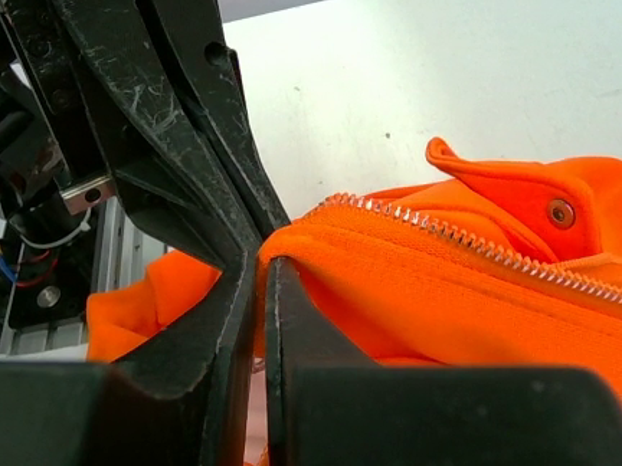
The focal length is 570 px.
The small snap button seen at x=562, y=212 — depth in inches?
Answer:
Estimated at 10.1 inches.
Tell me the distance between point x=521, y=235 and the small snap button seen at x=562, y=212. In inches, please.
Answer:
0.8 inches or so.
Okay, point x=540, y=141 versus point x=532, y=350: which one's closer to the camera?
Answer:
Should be point x=532, y=350.
How far away from the viewer does point x=75, y=108 sit in inches?
Answer:
Estimated at 7.5 inches.
